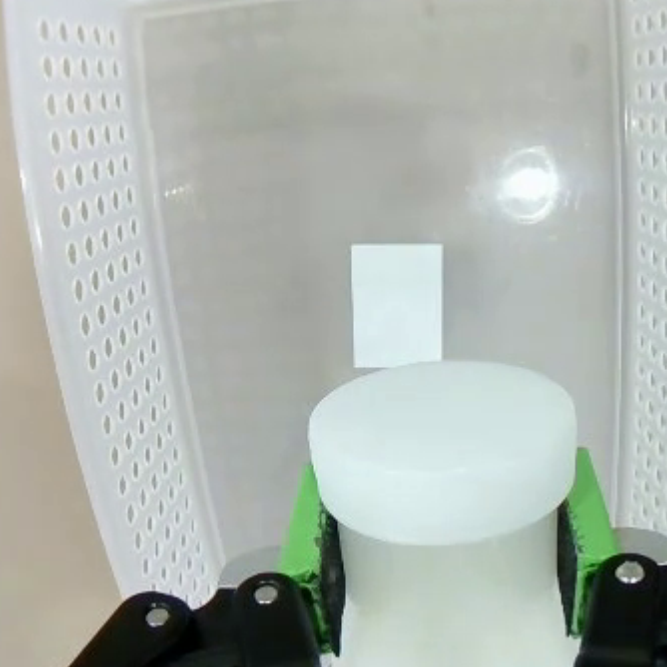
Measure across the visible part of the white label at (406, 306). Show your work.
Real size ~ 3.4 cm
Opposite edges: (352, 306), (442, 306)
Apparent size = 442 - 352 = 90 px
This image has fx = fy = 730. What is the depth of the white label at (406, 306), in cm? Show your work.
Distance from the camera = focal length * real size / apparent size = 730 * 3.4 / 90 = 27.6 cm
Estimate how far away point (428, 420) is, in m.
0.130
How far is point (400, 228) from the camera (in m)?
0.269
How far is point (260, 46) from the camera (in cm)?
24.9
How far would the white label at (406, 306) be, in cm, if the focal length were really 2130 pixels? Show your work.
Distance from the camera = focal length * real size / apparent size = 2130 * 3.4 / 90 = 80.5 cm
